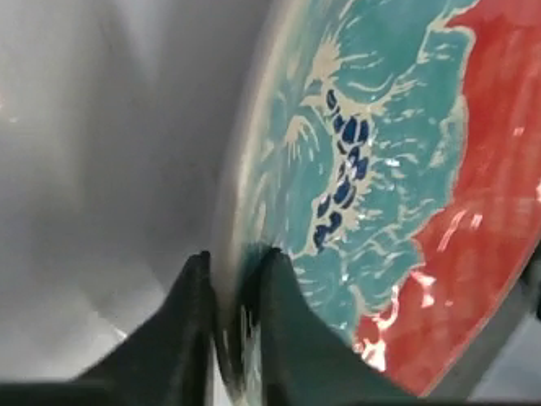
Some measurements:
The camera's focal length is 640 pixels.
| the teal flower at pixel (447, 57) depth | 19.0cm |
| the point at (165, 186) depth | 14.1cm |
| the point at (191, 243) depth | 15.5cm |
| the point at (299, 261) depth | 16.8cm |
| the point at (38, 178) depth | 11.6cm |
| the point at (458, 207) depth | 23.6cm |
